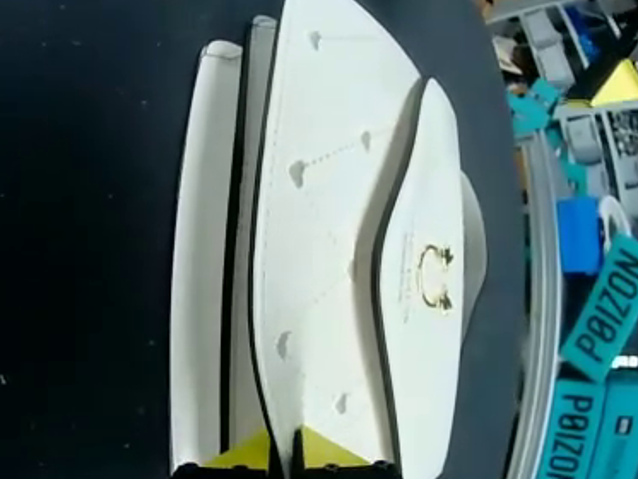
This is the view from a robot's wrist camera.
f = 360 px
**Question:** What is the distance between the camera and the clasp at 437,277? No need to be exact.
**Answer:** 15 cm

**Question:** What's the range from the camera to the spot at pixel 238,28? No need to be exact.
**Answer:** 16 cm

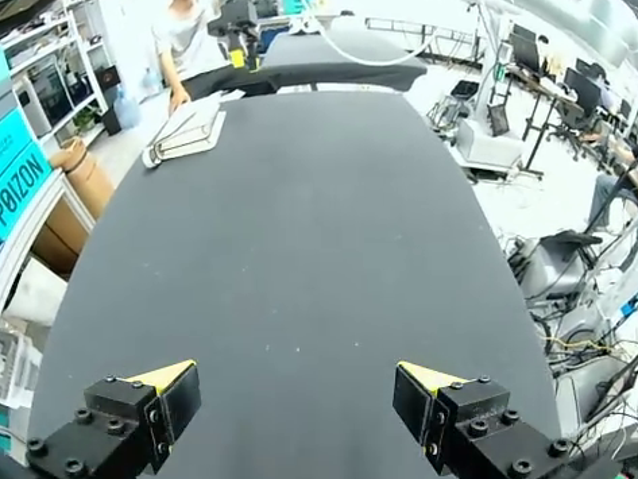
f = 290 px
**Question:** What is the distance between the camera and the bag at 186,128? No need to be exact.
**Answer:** 51 cm

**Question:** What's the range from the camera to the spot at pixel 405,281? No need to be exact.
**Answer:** 33 cm

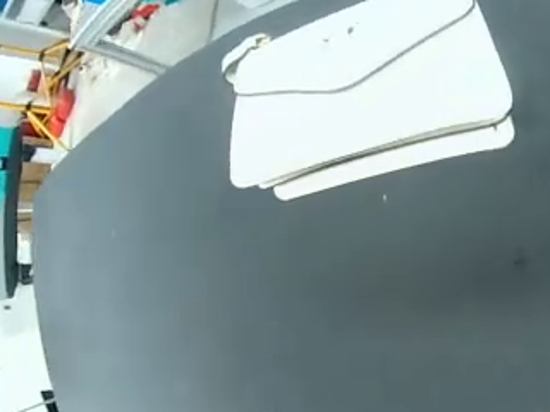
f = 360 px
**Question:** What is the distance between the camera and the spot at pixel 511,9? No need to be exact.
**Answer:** 22 cm

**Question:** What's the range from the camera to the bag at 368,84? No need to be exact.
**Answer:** 22 cm

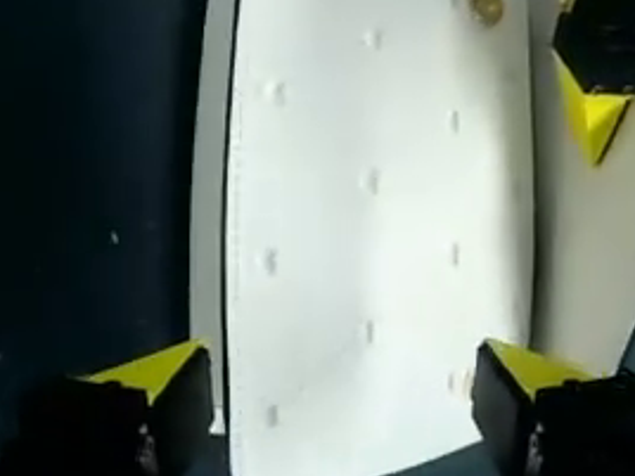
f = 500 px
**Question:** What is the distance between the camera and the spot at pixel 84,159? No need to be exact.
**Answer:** 16 cm

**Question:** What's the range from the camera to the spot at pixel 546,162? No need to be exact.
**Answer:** 19 cm

